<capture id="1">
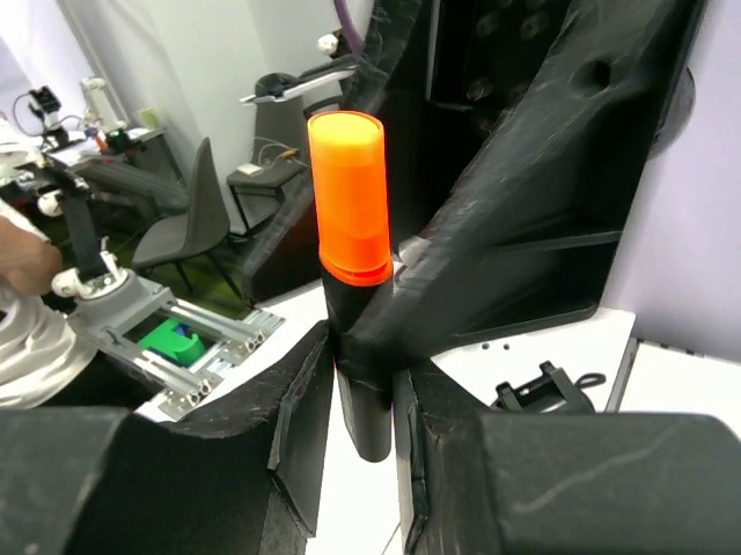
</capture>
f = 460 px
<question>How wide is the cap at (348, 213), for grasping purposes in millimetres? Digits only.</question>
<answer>15</answer>
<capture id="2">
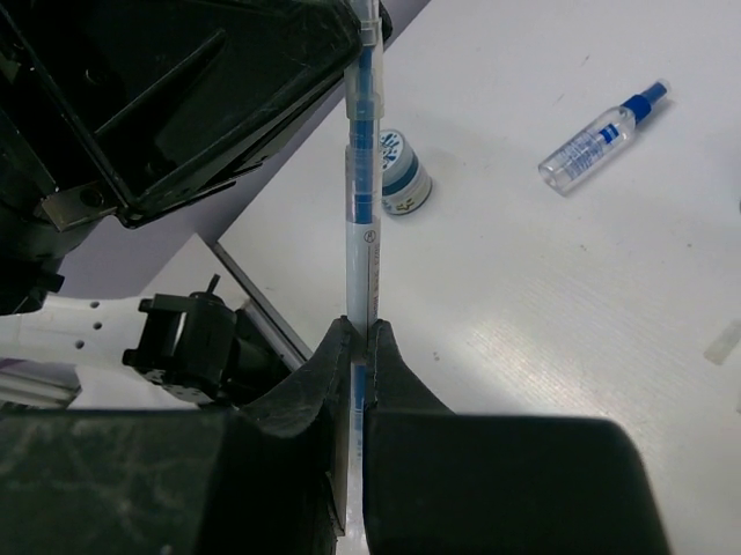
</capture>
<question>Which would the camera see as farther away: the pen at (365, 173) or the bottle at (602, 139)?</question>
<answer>bottle</answer>
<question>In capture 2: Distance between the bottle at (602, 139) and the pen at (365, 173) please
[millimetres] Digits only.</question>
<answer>359</answer>
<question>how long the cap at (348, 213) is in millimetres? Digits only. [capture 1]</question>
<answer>38</answer>
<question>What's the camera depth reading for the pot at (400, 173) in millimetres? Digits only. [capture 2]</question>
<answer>461</answer>
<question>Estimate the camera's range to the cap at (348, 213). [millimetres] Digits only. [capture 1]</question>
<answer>94</answer>
